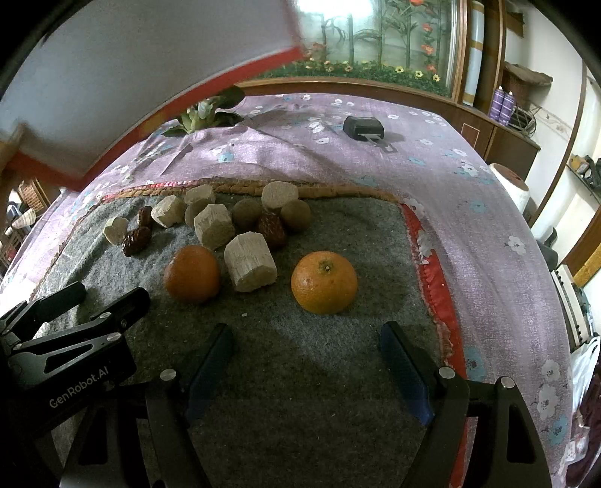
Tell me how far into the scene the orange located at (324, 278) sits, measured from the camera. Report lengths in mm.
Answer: 108 mm.
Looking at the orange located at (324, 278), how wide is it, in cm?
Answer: 3.3 cm.
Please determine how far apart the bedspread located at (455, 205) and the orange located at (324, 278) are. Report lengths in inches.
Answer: 6.9 in.
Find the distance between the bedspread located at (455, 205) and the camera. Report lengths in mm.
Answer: 188 mm.
